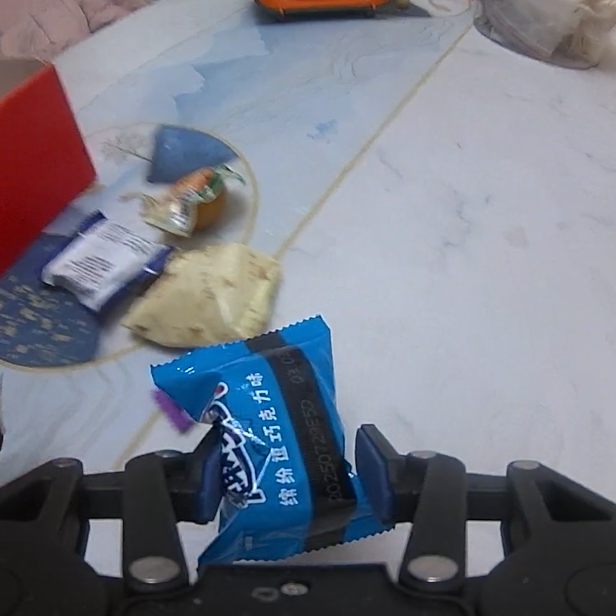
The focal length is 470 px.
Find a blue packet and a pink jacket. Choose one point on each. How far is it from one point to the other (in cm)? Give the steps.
Blue packet: at (293, 494), depth ~ 12.0 cm
Pink jacket: at (64, 4), depth ~ 81.7 cm
Offset in the image plane ~ 95.2 cm
Depth offset = 81.7 - 12.0 = 69.7 cm
Distance = sqrt(offset in the image plane**2 + depth offset**2) = sqrt(95.2**2 + 69.7**2) = 118.0 cm
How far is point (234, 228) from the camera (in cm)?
30.3
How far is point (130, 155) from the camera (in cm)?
35.8
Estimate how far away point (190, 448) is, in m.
0.222
